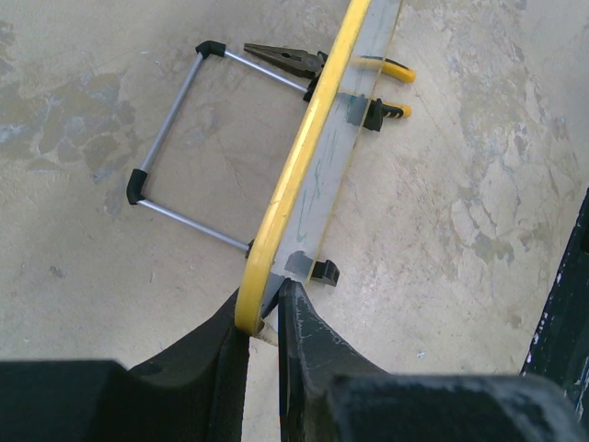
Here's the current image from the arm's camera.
Identify the one closer to the camera: the point at column 407, row 47 or the point at column 316, row 275.
Answer:
the point at column 316, row 275
Let me know the depth of the point at column 308, row 172. Give it in millimetres. No need to be exact. Don't use digits.
Answer:
one hundred seven millimetres
Which object lies further away from the lens, the point at column 271, row 383 or the point at column 213, row 25?
Answer:
the point at column 213, row 25
Would the point at column 350, row 290 be farther from the viewpoint than the point at column 520, row 119? Answer yes or no.
Answer:
no
